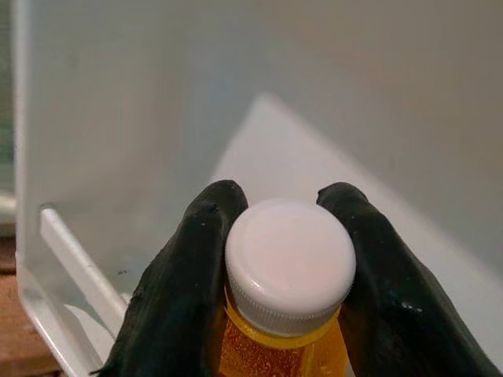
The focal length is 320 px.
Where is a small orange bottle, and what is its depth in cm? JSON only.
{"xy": [291, 265], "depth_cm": 6.3}
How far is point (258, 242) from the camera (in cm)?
6.6
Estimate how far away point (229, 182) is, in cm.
9.1
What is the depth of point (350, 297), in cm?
6.7
